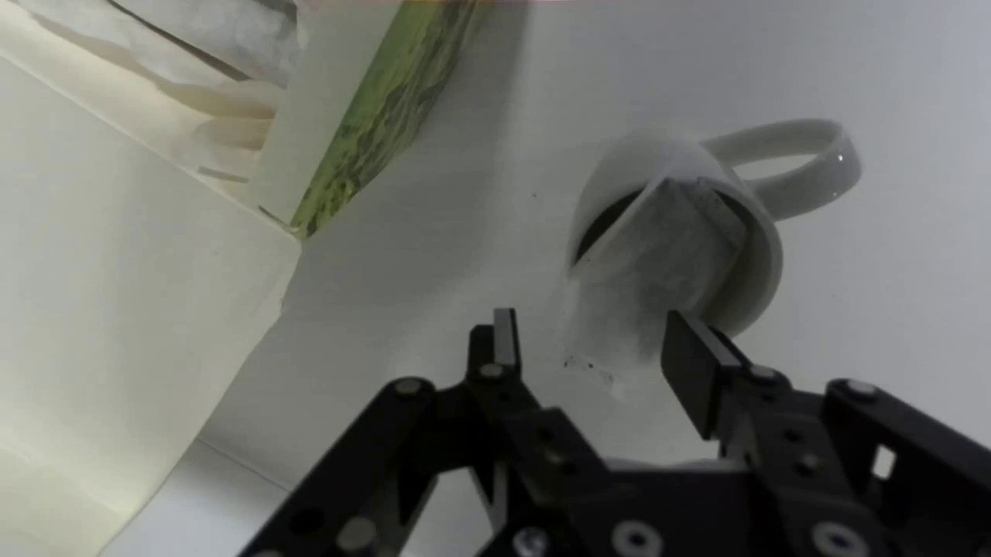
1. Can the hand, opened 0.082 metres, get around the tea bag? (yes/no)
Yes
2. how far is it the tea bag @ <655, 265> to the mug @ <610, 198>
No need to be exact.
They're about 0.03 metres apart.
